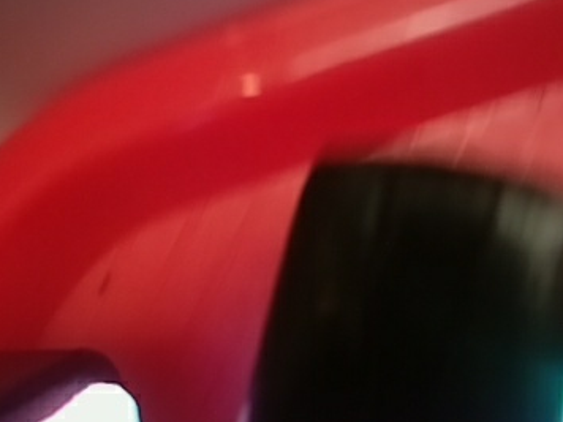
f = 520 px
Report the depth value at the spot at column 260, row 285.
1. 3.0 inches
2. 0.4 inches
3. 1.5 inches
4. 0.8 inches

1. 3.0 inches

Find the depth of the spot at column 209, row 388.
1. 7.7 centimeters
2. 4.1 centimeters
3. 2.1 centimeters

1. 7.7 centimeters

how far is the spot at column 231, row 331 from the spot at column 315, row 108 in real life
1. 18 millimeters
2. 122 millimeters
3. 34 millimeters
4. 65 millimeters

3. 34 millimeters

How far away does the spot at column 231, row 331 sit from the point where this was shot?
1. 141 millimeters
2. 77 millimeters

2. 77 millimeters

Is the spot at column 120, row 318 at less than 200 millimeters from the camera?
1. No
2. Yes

2. Yes

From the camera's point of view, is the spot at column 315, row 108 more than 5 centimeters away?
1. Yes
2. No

1. Yes

